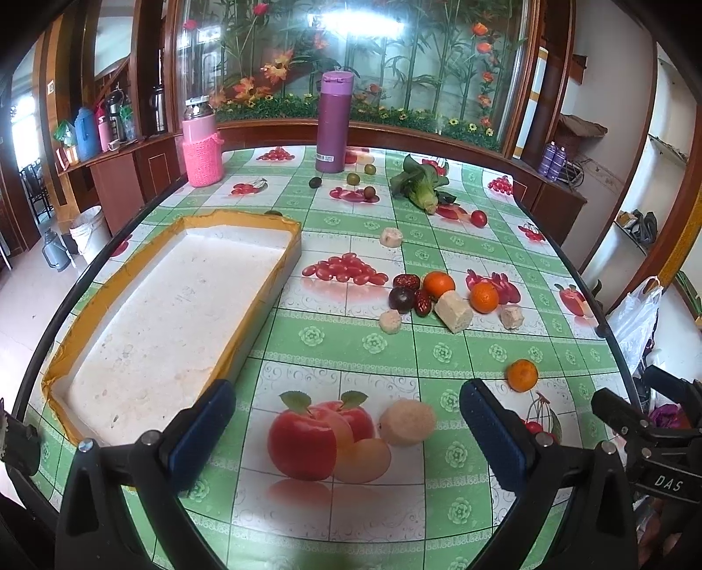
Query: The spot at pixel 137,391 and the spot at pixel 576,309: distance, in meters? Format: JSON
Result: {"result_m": 0.576}
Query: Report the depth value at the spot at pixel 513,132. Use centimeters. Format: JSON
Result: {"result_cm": 101.7}
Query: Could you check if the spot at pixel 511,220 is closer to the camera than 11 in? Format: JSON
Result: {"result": false}
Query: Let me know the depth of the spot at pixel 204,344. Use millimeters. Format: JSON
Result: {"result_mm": 221}
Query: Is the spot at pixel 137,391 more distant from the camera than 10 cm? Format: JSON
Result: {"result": true}
